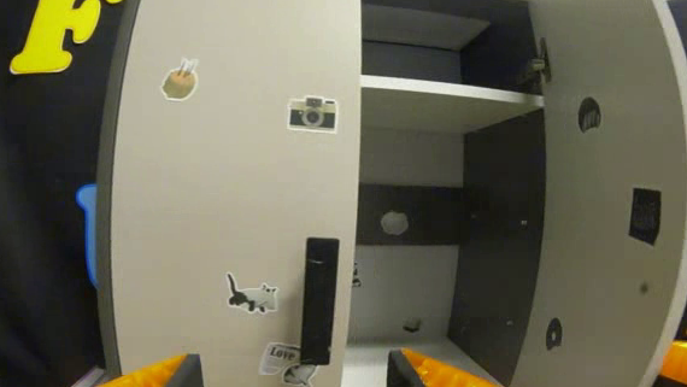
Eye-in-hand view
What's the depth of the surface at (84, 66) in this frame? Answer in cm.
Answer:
67.7
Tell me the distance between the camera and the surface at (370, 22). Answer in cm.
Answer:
57.7
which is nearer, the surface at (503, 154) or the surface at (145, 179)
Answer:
surface at (145, 179)
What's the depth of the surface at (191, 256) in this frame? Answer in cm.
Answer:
36.7
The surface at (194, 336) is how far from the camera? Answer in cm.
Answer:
37.0
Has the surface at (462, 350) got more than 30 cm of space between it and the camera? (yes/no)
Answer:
yes
